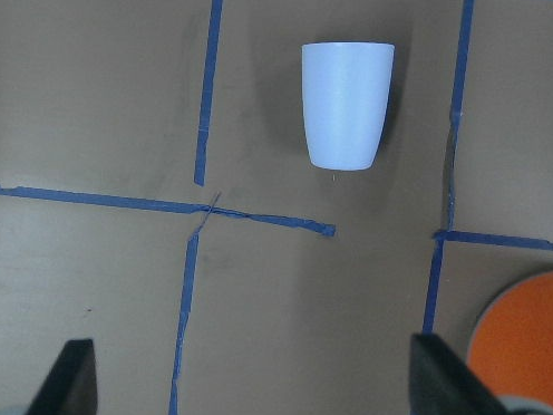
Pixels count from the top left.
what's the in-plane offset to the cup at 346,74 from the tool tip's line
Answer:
right: 3.8 inches, up: 4.0 inches
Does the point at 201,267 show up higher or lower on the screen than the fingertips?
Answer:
higher
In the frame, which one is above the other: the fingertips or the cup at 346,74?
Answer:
the cup at 346,74
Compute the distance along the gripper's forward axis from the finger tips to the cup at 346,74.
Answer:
10.8 inches
